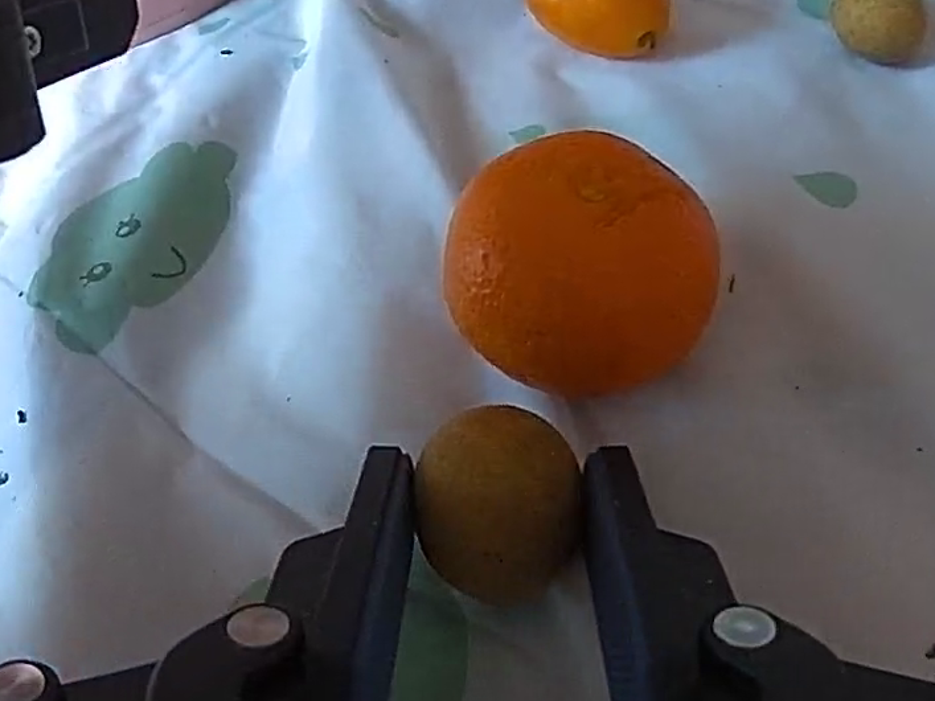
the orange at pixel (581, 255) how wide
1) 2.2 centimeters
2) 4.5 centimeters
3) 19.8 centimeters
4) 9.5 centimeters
2
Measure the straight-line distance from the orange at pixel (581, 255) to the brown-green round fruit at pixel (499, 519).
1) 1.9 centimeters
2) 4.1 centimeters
2
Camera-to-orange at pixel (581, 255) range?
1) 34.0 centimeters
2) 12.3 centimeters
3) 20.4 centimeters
2
